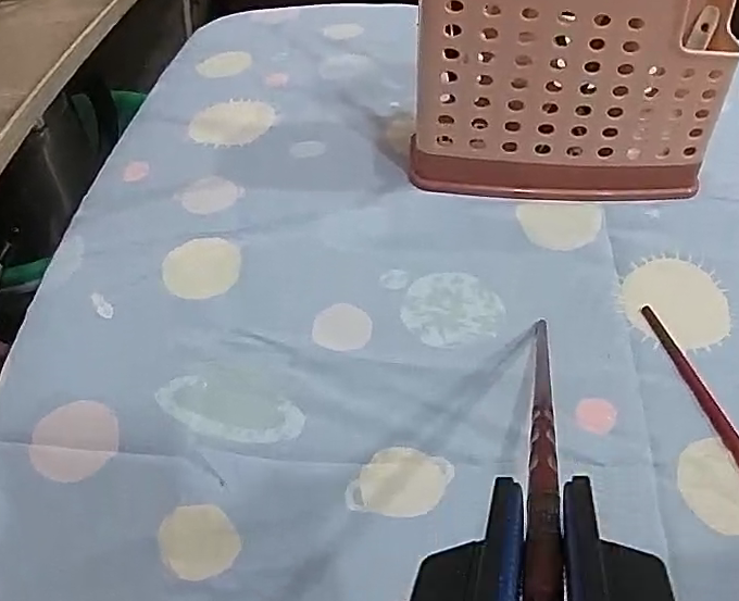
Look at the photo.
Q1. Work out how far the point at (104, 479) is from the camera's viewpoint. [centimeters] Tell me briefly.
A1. Looking through the camera, the point at (104, 479) is about 27.5 cm away.

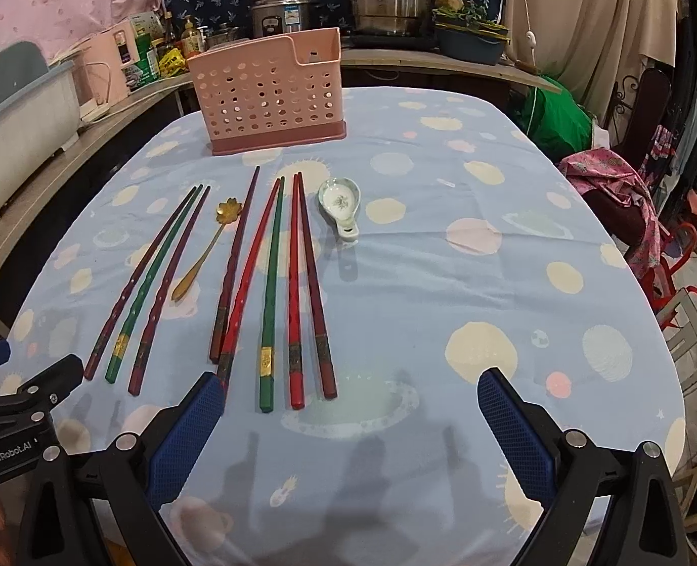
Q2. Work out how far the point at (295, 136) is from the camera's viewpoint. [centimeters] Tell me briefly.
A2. Looking through the camera, the point at (295, 136) is about 36.3 cm away.

